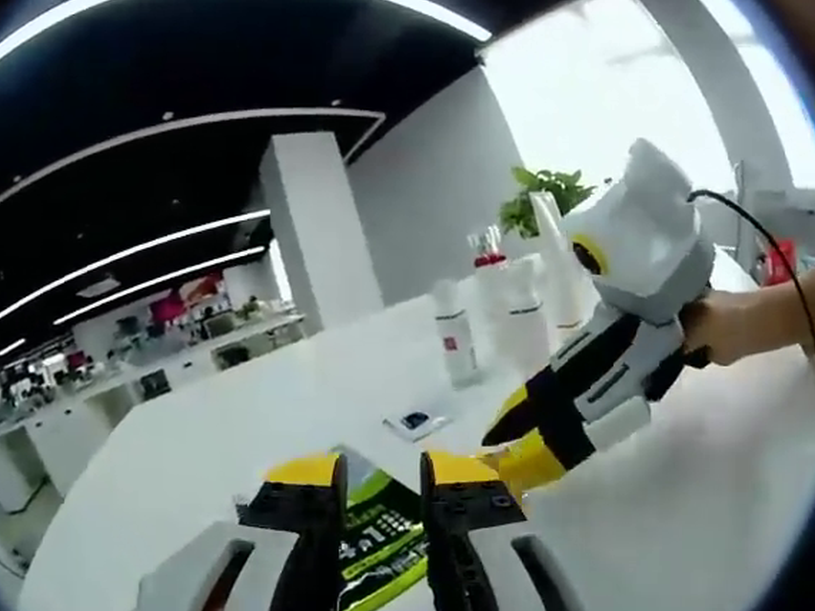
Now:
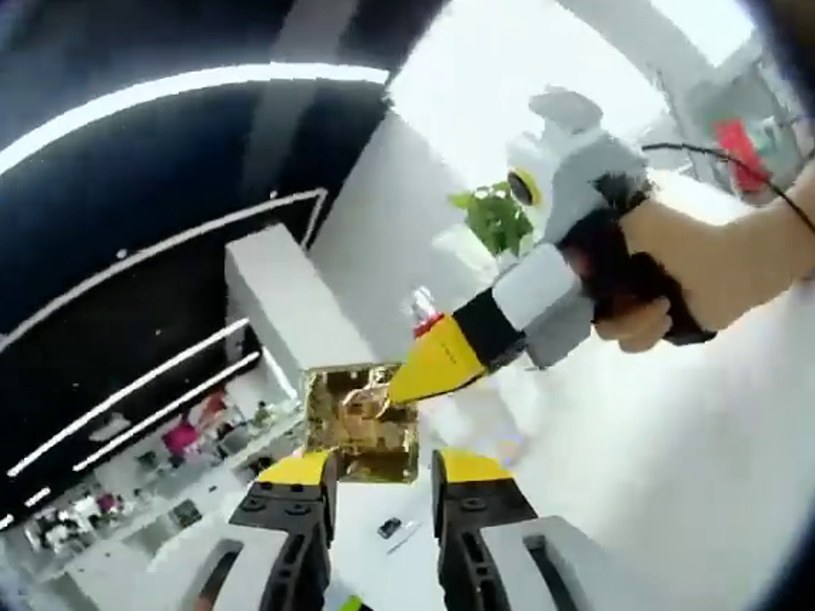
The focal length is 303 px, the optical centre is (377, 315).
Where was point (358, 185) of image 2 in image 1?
[420, 123]
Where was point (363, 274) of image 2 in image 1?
[395, 205]
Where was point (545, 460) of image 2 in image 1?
hidden
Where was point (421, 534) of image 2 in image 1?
[448, 428]
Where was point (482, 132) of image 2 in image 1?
[557, 123]
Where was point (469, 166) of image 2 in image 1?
[533, 147]
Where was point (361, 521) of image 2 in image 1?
[382, 410]
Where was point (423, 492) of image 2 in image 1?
[447, 398]
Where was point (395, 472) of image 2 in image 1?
moved
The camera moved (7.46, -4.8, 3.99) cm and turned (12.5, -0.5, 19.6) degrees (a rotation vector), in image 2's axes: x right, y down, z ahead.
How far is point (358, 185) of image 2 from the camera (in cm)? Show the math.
Same point in image 1: (420, 123)
Lens distortion: too large to triangulate
Depth ≈ 277.2 cm
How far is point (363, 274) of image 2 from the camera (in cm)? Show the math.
Same point in image 1: (395, 205)
Lens distortion: small
Corrected for the turn = (395, 205) rotated by (-12.5, 0.5, -19.6) degrees = (371, 274)
Parallax in x = 371 - 363 = 8 px, too small to triangulate
Depth ≈ 313.8 cm
